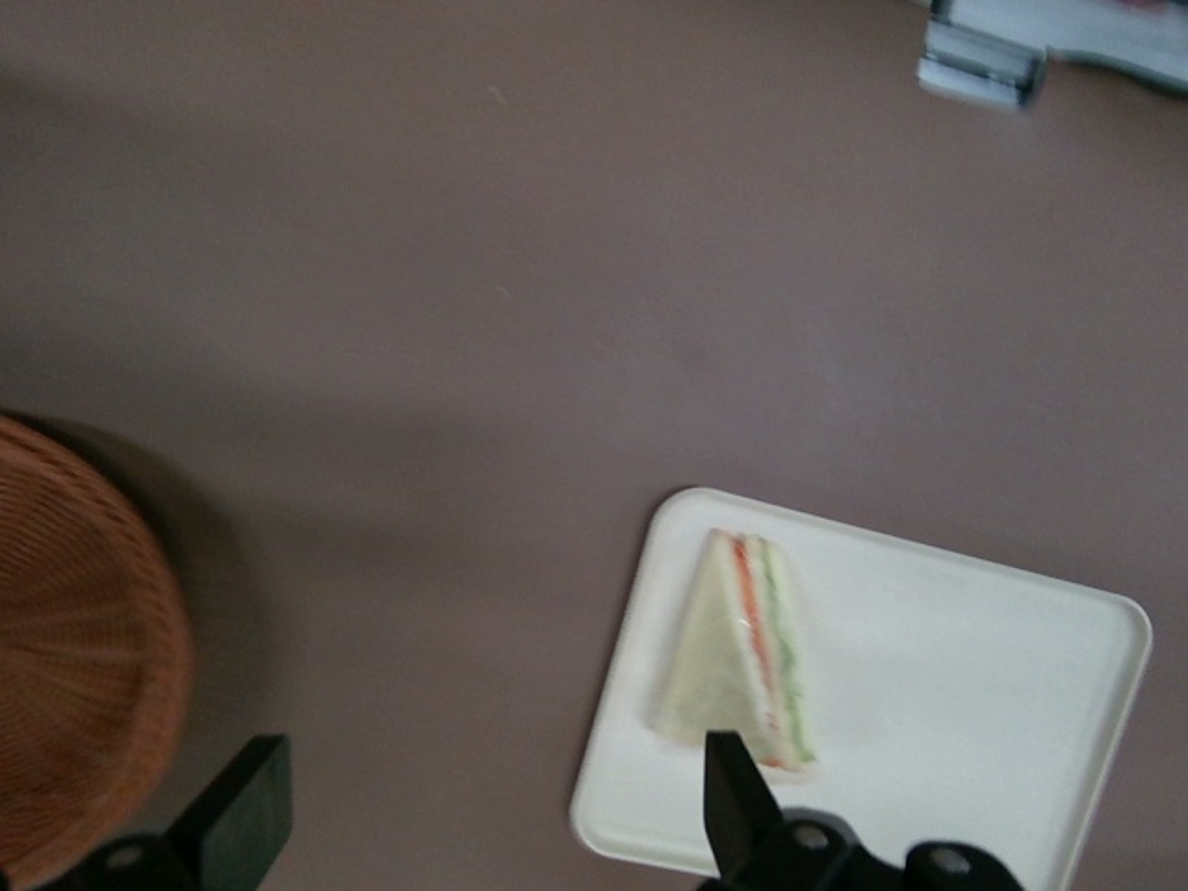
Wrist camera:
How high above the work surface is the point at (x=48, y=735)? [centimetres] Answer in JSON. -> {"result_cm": 2.0}
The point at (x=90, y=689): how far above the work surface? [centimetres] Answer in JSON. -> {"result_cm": 1.7}
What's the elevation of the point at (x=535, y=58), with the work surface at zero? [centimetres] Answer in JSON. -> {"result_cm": 0.0}
